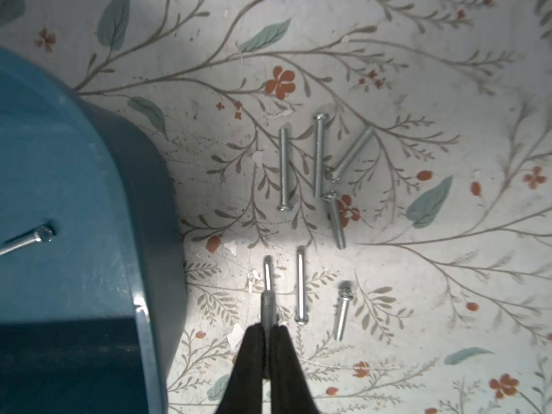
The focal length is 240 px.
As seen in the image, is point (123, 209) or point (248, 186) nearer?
point (123, 209)

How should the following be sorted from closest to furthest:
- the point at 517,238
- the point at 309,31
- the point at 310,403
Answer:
the point at 310,403, the point at 309,31, the point at 517,238

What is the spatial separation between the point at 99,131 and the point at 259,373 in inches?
3.19

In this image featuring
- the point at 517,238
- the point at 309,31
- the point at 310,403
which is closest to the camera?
the point at 310,403

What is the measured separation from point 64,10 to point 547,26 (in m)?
0.25

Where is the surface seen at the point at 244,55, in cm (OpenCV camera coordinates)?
(-1.7, -7.5, 12.5)

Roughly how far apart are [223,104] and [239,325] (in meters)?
0.13

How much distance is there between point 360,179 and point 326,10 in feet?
0.28

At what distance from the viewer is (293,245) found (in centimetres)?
14.6

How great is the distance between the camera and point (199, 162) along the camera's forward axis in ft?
0.45

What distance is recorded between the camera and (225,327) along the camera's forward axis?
0.516ft

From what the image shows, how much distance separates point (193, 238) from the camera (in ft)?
0.47

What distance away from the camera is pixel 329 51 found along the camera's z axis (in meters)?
0.12

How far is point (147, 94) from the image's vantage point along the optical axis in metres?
0.13

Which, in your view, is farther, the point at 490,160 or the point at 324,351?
the point at 324,351

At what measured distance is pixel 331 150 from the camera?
0.444 feet

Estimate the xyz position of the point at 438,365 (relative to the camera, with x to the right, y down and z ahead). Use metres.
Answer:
(0.110, 0.100, 0.165)

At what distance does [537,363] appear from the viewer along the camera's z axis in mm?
164

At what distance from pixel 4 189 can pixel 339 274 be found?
8.03 inches

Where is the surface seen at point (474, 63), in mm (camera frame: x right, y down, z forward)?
(105, -71, 127)

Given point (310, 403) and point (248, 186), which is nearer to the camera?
point (310, 403)

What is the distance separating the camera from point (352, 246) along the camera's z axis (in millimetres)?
147

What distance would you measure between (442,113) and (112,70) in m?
0.18
